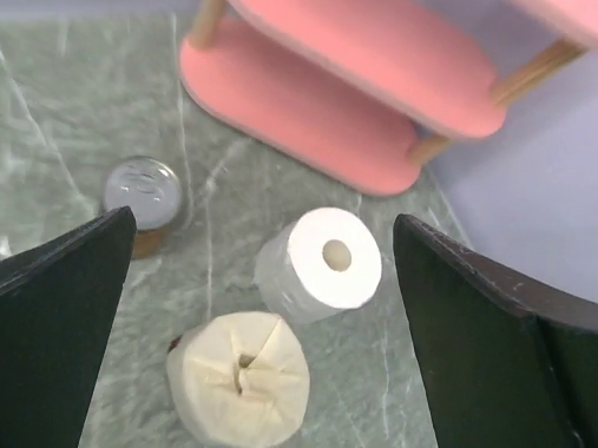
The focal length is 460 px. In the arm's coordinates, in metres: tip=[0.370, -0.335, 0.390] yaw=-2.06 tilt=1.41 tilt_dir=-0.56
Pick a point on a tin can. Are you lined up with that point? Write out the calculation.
Tin can: at (142, 183)
Spot straight below the gripper: (110, 357)
Error right in the picture ≈ -0.012 m (measured in the arm's xy plane; from this camera angle, the point appears right of the landing spot)
Error up in the picture ≈ 0.141 m
Picture right, in the arm's axes = (cos(yaw), sin(yaw)) = (cos(-2.06), sin(-2.06)) = (-0.470, -0.883)
Picture up, in the arm's axes = (-sin(yaw), cos(yaw)) = (0.883, -0.470)
Move = error right × picture right + error up × picture up = -0.012 × (-0.470, -0.883) + 0.141 × (0.883, -0.470) = (0.130, -0.056) m
New position = tip + move = (0.370, -0.335) + (0.130, -0.056) = (0.500, -0.391) m
Length of the move = √(0.130² + (-0.056)²) = 0.142 m
Lined up (within 0.02 m)? 0.142 ≥ 0.02, so no
